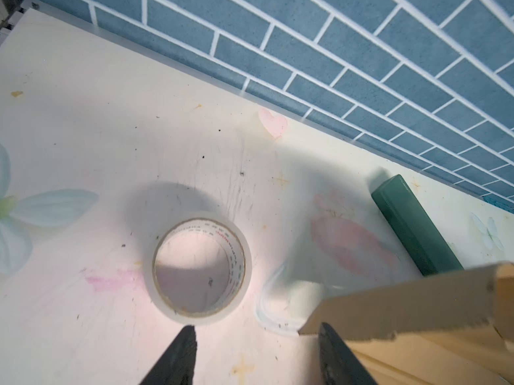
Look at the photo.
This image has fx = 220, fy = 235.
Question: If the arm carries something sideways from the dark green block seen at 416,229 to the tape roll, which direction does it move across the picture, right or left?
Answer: left

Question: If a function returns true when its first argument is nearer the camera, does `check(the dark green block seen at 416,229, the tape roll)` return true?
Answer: no

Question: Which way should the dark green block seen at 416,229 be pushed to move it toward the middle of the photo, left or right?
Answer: left

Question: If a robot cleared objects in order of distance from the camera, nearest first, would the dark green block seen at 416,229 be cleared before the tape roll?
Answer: no

